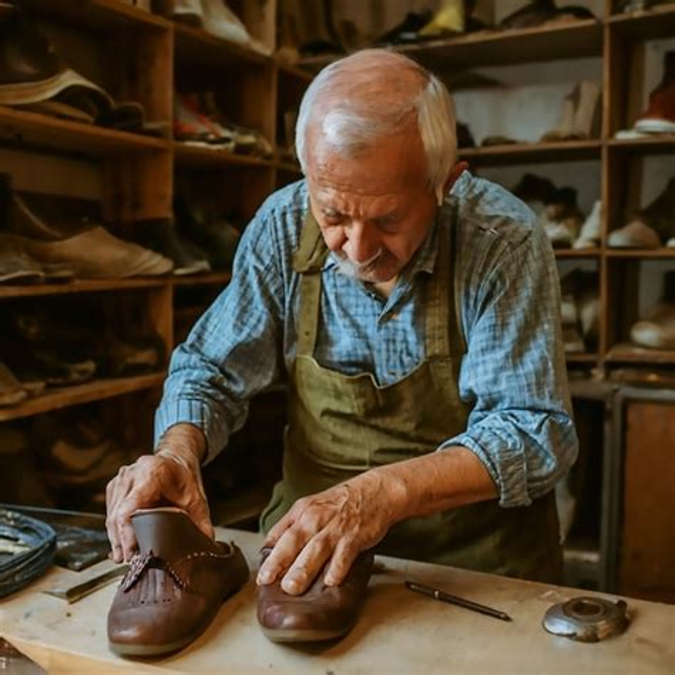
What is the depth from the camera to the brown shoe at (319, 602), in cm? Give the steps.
Edges: (256, 618), (369, 582)
Actual size across the line of sight ~ 12.7 cm
Apparent size = sqrt((369 - 256)**2 + (618 - 582)**2) = 119 px
Focal length ~ 850 px
Depth = focal length * actual size / apparent size = 850 * 12.7 / 119 = 90.7 cm
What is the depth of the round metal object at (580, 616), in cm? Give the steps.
Edges: (542, 619), (630, 619)
Actual size across the line of sight ~ 9.9 cm
Apparent size = 630 - 542 = 88 px
Depth = focal length * actual size / apparent size = 850 * 9.9 / 88 = 95.6 cm
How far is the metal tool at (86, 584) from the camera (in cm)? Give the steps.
Edges: (47, 594), (127, 567)
Actual size across the line of sight ~ 10.5 cm
Apparent size = sqrt((127 - 47)**2 + (594 - 567)**2) = 84 px
Depth = focal length * actual size / apparent size = 850 * 10.5 / 84 = 106.2 cm
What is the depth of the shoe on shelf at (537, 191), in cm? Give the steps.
Edges: (520, 177), (549, 201)
Actual size across the line of sight ~ 12.6 cm
Apparent size = sqrt((549 - 520)**2 + (201 - 177)**2) = 38 px
Depth = focal length * actual size / apparent size = 850 * 12.6 / 38 = 281.8 cm
